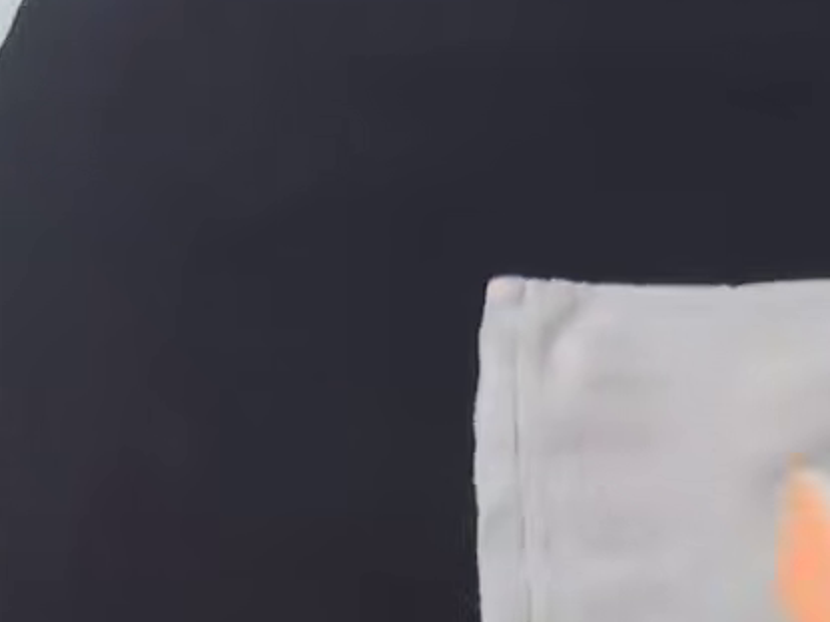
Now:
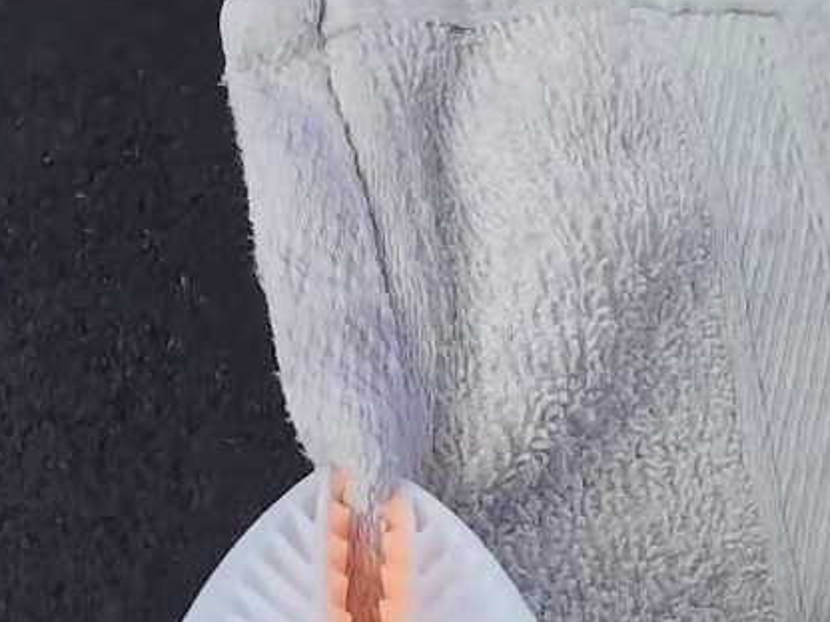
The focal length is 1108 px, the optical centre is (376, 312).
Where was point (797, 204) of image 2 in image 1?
[697, 371]
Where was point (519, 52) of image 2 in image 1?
[597, 307]
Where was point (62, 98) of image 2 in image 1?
[415, 301]
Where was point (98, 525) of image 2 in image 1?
[415, 452]
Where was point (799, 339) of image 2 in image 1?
[688, 418]
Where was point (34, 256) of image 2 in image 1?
[400, 357]
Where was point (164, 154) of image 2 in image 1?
[456, 329]
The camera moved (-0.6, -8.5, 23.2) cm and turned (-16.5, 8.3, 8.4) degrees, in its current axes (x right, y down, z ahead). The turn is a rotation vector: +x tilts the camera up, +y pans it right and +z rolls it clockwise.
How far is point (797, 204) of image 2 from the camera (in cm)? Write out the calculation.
Same point in image 1: (697, 371)
Lens distortion: too large to triangulate
Estimated depth ≈ 14.2 cm
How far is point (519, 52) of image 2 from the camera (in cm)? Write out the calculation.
Same point in image 1: (597, 307)
Lens distortion: too large to triangulate
Estimated depth ≈ 15.0 cm
